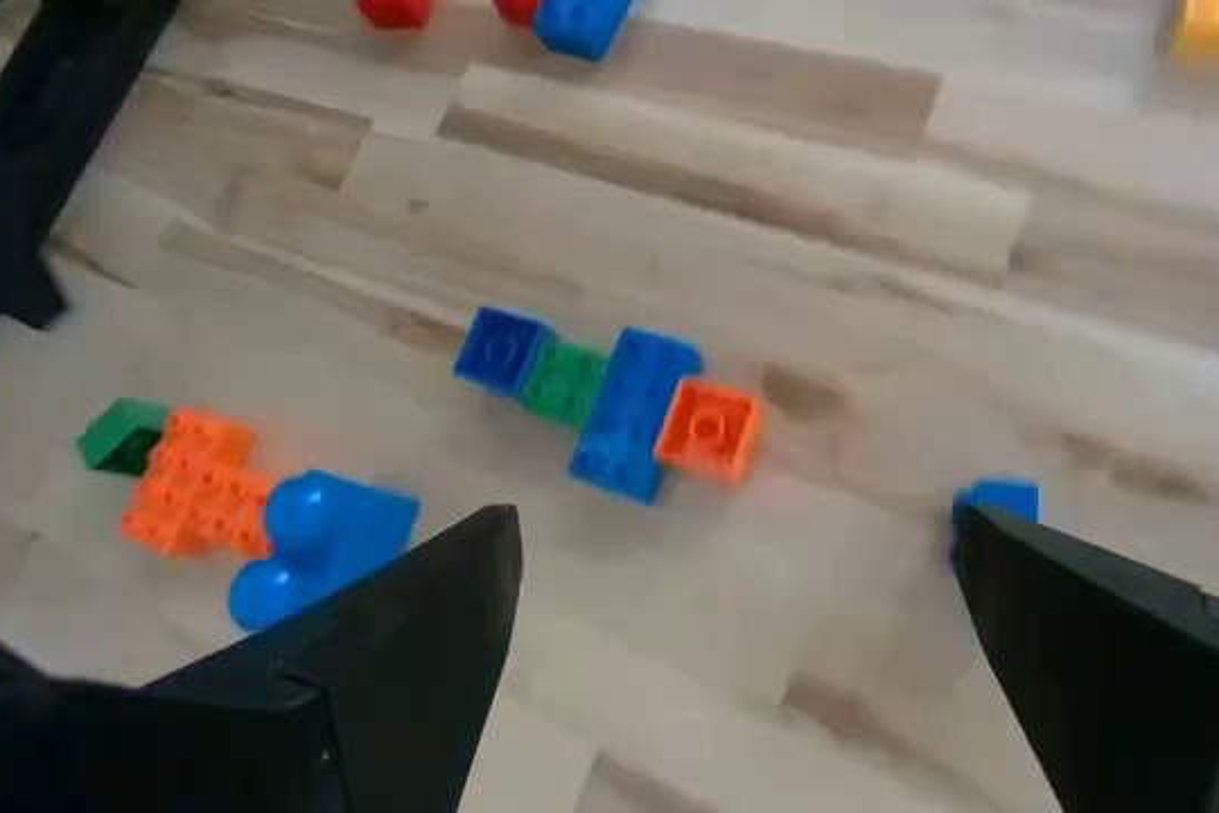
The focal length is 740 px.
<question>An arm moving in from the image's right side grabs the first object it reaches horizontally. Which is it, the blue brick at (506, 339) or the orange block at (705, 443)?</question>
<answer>The orange block</answer>
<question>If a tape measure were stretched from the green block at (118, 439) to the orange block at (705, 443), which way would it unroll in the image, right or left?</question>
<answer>Right</answer>
